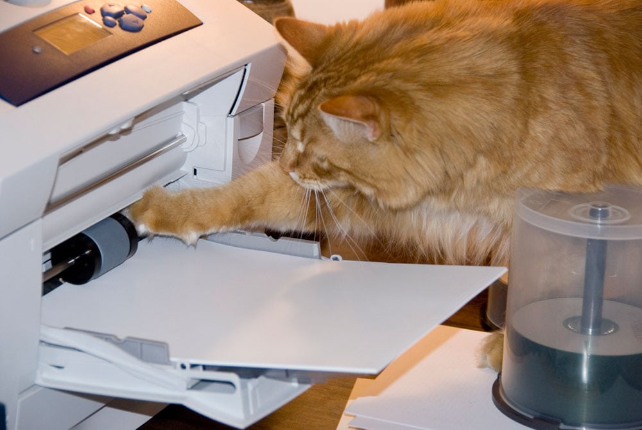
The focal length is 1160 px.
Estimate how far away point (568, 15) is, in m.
0.890
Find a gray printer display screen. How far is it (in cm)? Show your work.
Pixel: (72, 33)
Edge pixels: (33, 32), (110, 33)
Size in pixels = sqrt((110 - 33)**2 + (33 - 32)**2) = 77 px
Real size ~ 5.3 cm
Distance = focal length * real size / size in pixels = 1160 * 5.3 / 77 = 79.8 cm
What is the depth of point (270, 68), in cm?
91.2
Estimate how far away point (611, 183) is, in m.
0.884
